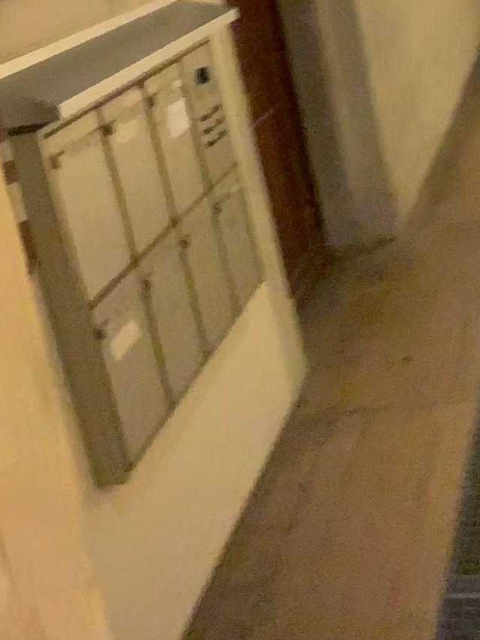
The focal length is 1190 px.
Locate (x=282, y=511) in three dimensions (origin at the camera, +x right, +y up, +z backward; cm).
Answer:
(13, -56, -357)

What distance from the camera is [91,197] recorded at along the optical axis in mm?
2694

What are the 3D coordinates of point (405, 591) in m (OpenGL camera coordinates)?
(0.42, -0.68, -3.10)

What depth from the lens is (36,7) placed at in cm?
268

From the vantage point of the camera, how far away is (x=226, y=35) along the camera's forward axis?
140 inches

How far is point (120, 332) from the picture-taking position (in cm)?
282

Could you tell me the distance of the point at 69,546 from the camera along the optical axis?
7.50ft

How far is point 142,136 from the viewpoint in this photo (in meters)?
2.93

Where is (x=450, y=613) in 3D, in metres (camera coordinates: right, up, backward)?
(0.51, -0.71, -2.97)

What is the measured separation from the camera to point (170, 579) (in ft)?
9.83

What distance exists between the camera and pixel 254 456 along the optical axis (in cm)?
378

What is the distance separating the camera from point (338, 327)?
4.74 metres
